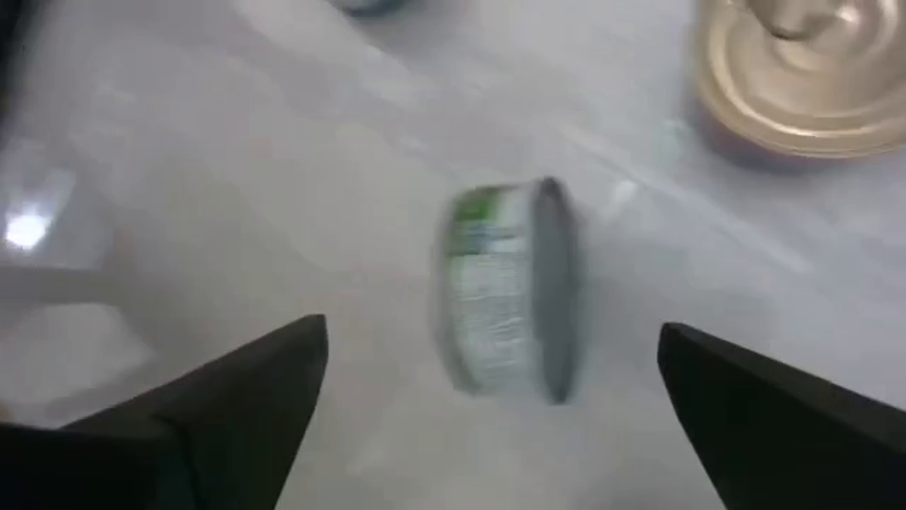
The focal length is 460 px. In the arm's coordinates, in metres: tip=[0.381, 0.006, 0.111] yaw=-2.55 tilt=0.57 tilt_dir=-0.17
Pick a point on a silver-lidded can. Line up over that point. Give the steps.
Silver-lidded can: pixel (507, 309)
Spot straight below the gripper: (543, 318)
Offset right in the image: about -0.010 m
Offset up in the image: about 0.003 m
Image right, in the arm's axes = (cos(yaw), sin(yaw)) = (cos(-2.55), sin(-2.55)) = (-0.830, -0.558)
Image up, in the arm's axes = (-sin(yaw), cos(yaw)) = (0.558, -0.830)
Move = offset right * image right + offset up * image up = -0.010 * (-0.830, -0.558) + 0.003 * (0.558, -0.830) = (0.010, 0.003) m
Target = tip + move = (0.381, 0.006) + (0.010, 0.003) = (0.391, 0.009) m
Length of the move = sqrt(0.010^2 + 0.003^2) = 0.010 m
Lined up already (within 0.02 m)? 0.010 < 0.02, so yes
